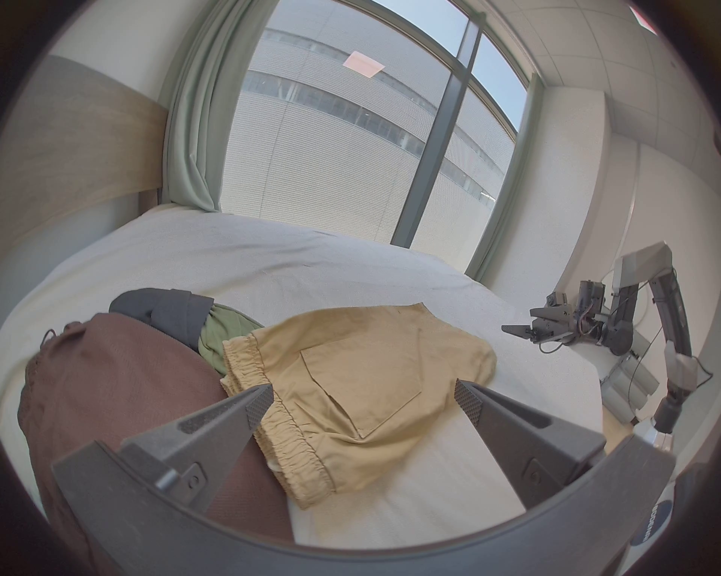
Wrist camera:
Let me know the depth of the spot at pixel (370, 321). 0.34 m from the camera.
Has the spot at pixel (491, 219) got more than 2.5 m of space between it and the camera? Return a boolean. False
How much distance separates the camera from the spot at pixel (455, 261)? It's about 1.85 m away.
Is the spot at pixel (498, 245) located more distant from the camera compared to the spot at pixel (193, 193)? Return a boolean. True
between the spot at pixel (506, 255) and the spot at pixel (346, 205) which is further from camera the spot at pixel (506, 255)
